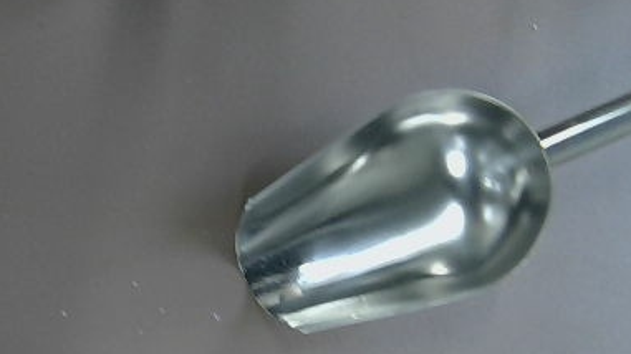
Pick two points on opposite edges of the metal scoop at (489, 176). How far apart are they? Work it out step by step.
Real size ≈ 8.3 cm
Endpoints: (438, 91), (531, 244)
Size in the image = √((531 - 438)² + (244 - 91)²) = 179 px
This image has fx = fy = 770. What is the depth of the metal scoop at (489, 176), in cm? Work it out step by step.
Depth = focal length · real size / size in the image = 770 · 8.3 / 179 = 35.7 cm
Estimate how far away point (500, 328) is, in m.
0.40
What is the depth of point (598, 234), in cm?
40.5
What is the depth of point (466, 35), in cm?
39.9
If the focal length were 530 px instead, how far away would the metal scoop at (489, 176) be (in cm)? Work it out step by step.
Depth = focal length · real size / size in the image = 530 · 8.3 / 179 = 24.6 cm
